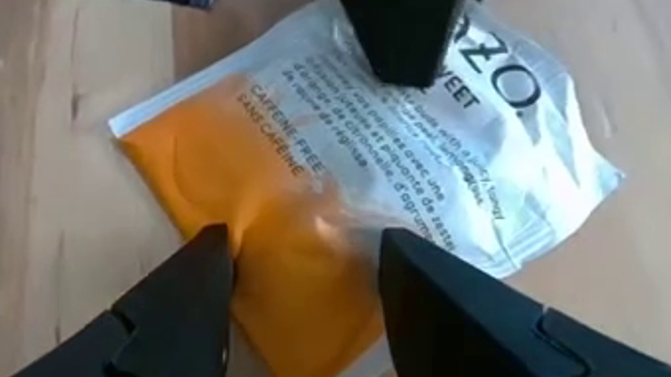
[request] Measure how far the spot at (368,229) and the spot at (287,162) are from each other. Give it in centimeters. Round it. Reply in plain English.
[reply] The straight-line distance between the spot at (368,229) and the spot at (287,162) is 2 cm.
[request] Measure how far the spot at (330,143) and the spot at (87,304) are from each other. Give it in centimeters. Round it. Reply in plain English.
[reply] The straight-line distance between the spot at (330,143) and the spot at (87,304) is 5 cm.
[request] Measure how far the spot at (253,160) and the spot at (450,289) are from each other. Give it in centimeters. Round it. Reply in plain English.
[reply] The straight-line distance between the spot at (253,160) and the spot at (450,289) is 5 cm.
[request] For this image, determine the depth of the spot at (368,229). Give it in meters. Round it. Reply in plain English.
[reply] The spot at (368,229) lies at roughly 0.11 m from the camera.
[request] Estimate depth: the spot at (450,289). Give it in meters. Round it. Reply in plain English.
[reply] The spot at (450,289) is at a depth of 0.08 m.
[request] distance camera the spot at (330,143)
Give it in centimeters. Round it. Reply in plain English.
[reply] In camera coordinates, the spot at (330,143) has a depth of 12 cm.
